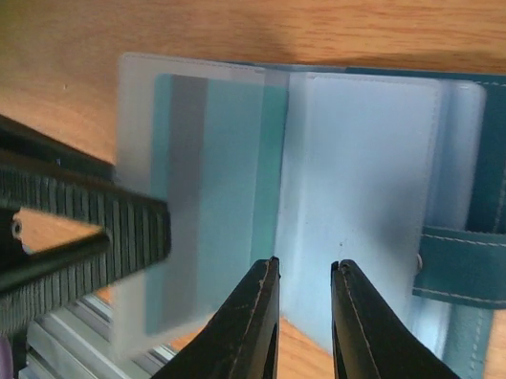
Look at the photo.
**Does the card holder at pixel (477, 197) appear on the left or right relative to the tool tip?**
right

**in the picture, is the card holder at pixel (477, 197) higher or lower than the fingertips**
higher

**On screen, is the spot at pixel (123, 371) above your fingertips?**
nope

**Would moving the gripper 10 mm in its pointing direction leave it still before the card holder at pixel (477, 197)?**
yep

